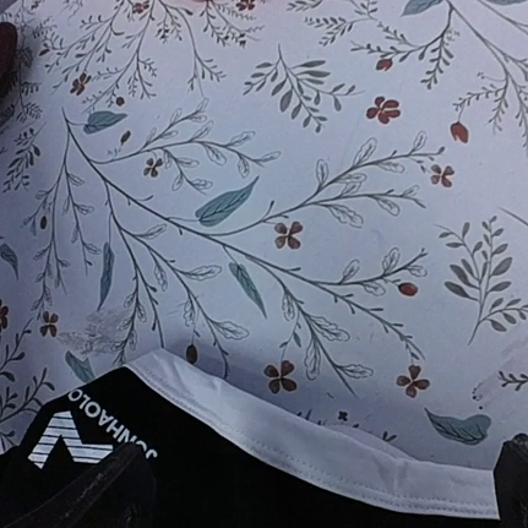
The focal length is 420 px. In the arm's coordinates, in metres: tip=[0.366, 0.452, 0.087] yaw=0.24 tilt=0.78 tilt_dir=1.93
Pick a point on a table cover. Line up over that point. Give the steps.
Table cover: pixel (397, 195)
Going straight down, the gripper lands at: (342, 441)
Error right in the picture ≈ 0.028 m
Error up in the picture ≈ 0.103 m
Picture right, in the arm's axes = (cos(yaw), sin(yaw)) = (cos(0.24), sin(0.24)) = (0.971, 0.238)
Picture up, in the arm's axes = (-sin(yaw), cos(yaw)) = (-0.238, 0.971)
Move = error right · picture right + error up · picture up = 0.028 · (0.971, 0.238) + 0.103 · (-0.238, 0.971) = (0.003, 0.107) m
Goal = tip + move = (0.366, 0.452) + (0.003, 0.107) = (0.369, 0.559) m
Length of the move = √(0.003² + 0.107²) = 0.107 m
Already lined up (within 0.02 m)? 0.107 ≥ 0.02, so no
